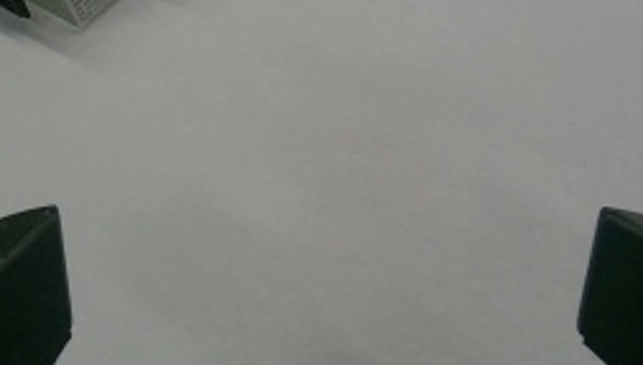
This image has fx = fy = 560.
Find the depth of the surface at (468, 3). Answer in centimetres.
Roughly 23.1 cm.

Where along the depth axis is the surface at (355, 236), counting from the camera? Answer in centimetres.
Roughly 18.1 cm.

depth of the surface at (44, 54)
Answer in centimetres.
Roughly 22.6 cm.

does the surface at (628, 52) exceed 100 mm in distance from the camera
Yes.

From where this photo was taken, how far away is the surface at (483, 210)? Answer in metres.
Roughly 0.184 m.

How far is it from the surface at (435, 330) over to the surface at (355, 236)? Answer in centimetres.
Roughly 3.8 cm.

